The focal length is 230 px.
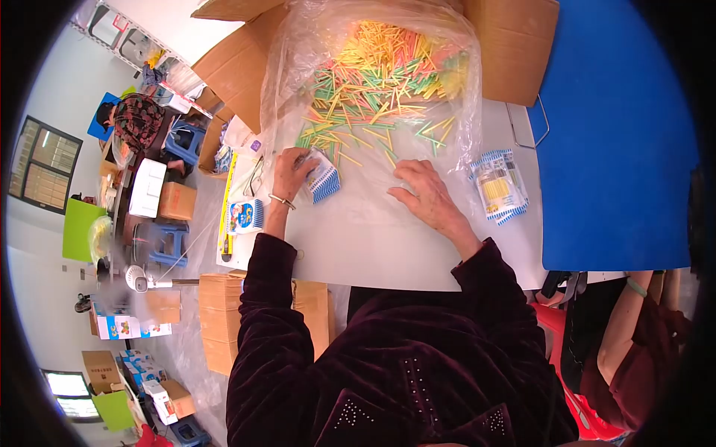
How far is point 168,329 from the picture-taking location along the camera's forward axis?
1.483 m

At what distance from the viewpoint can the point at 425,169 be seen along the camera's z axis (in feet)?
1.091

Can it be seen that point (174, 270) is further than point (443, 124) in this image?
Yes

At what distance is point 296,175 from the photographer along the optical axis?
41.2 cm

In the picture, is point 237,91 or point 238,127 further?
point 238,127

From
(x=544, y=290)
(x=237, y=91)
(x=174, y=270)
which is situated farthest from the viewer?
(x=174, y=270)

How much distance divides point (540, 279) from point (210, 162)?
142.9cm

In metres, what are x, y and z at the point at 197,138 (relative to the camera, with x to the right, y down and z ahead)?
(-1.439, -0.761, 1.595)

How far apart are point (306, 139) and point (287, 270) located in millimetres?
288

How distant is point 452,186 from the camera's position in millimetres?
379

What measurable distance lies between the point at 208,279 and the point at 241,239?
322 millimetres

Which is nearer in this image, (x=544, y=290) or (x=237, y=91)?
(x=544, y=290)

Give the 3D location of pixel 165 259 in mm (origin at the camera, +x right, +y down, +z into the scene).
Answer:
(-1816, 351, 1581)

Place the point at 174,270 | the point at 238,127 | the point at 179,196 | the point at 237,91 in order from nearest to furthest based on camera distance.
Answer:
the point at 237,91 < the point at 238,127 < the point at 179,196 < the point at 174,270

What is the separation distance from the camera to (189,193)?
1555mm

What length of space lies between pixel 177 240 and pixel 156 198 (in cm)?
39.0

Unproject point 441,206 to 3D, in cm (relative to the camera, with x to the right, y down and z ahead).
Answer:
(11.6, -2.2, 29.9)

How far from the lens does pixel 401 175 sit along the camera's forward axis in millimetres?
345

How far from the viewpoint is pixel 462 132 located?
35.3 centimetres

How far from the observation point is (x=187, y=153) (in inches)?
61.46

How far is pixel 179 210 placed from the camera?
1.448m

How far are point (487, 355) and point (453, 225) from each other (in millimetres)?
181

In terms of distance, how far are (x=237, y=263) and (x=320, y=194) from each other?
0.279 metres
